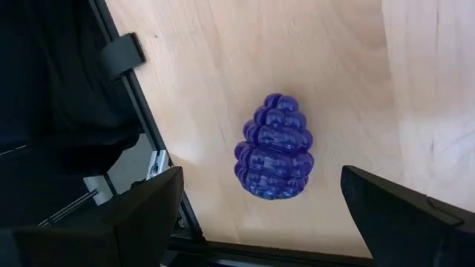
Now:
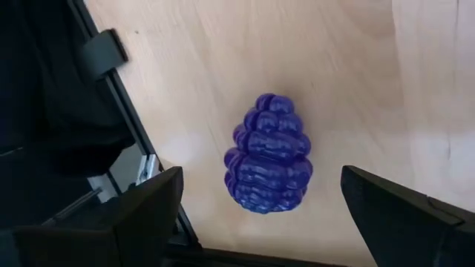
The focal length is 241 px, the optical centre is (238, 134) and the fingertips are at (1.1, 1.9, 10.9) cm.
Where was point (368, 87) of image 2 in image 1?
[363, 88]
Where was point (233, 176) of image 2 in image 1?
[244, 166]
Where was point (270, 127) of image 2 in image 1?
[277, 122]
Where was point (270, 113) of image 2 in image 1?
[277, 110]
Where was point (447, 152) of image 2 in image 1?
[431, 146]
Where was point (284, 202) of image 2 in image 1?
[289, 189]
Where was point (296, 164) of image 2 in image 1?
[300, 156]
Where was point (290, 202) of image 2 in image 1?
[294, 190]
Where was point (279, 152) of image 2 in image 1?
[285, 144]
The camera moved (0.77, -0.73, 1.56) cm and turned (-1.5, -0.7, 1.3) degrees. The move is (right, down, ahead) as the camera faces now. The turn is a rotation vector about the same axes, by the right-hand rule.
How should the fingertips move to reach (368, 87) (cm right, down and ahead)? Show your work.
In image 1: (363, 88)
Lens distortion: small
Corrected for the turn = (363, 88) rotated by (1.5, 0.7, -1.3) degrees = (366, 78)
Parallax in y = 78 - 87 = -9 px, too small to triangulate
Estimated depth ≈ 11.7 cm
Right of the camera = (x - centre x) · depth / focal length = (368 - 238) · 11.7 / 241 = 6.3 cm
Down from the camera = (y - centre y) · depth / focal length = (87 - 134) · 11.7 / 241 = -2.3 cm
Offset = (right, down, depth) - fingertips = (6.3, -2.3, 11.7) - (1.1, 1.9, 10.9) = (5.2, -4.2, 0.8) cm
Between the fingers? no
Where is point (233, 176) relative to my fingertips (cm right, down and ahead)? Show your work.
In image 1: (244, 166)
Lens distortion: small
Corrected for the turn = (244, 166) rotated by (1.5, 0.7, -1.3) degrees = (248, 159)
Parallax in y = 159 - 176 = -17 px
Pixels from centre = 159 - 134 = 25 px
Depth = (focal length · move down - pixels from centre · move ahead) / parallax = (241 · (-0.73) - 25 · 1.56) / (-17) = (-175.93 - 39) / (-17) = -214.93 / (-17) = 12.6 cm
Right of the camera = (x - centre x) · depth / focal length = (233 - 238) · 12.6 / 241 = -0.3 cm
Down from the camera = (y - centre y) · depth / focal length = (176 - 134) · 12.6 / 241 = 2.2 cm
Offset = (right, down, depth) - fingertips = (-0.3, 2.2, 12.6) - (1.1, 1.9, 10.9) = (-1.4, 0.3, 1.7) cm
Between the fingers? maybe
